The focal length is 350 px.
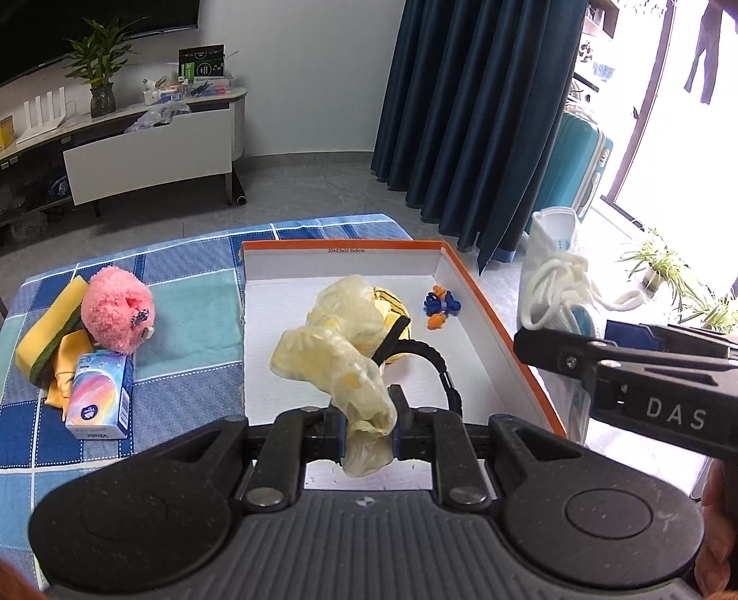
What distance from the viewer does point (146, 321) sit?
25.4 cm

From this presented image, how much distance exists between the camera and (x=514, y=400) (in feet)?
0.92

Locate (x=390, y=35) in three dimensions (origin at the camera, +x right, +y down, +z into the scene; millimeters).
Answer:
(100, -1336, 1242)

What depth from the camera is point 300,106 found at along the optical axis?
54.52 inches

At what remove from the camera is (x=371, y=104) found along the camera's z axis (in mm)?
1499

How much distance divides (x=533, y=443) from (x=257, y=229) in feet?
1.43

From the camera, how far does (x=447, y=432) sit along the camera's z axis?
0.09 meters

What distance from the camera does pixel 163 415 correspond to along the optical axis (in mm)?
237

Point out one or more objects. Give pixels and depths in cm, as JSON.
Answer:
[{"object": "orange-rimmed box", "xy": [502, 333], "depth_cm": 30.2}, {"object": "table", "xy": [185, 323], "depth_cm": 30.9}, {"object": "pale yellow scrunchie", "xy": [337, 351], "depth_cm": 11.7}]

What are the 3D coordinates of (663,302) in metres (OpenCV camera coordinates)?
(1.553, -0.081, 1.341)

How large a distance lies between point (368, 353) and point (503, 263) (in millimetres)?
1219

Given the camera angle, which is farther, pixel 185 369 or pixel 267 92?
pixel 267 92

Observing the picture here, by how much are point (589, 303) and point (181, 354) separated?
310 millimetres

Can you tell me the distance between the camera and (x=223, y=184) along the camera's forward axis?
134.9 centimetres

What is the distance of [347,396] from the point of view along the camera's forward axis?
11.1cm

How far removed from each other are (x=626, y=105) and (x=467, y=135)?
73.33 inches

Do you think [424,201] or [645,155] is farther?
[645,155]

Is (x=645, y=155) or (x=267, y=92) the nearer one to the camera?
(x=267, y=92)
